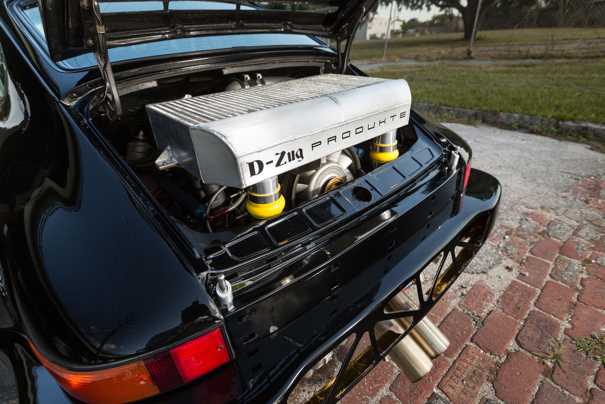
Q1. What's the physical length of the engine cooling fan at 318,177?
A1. 22.2 centimetres

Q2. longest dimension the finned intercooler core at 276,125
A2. 56.8 centimetres

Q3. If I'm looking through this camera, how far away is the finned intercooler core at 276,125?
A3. 81.6 centimetres

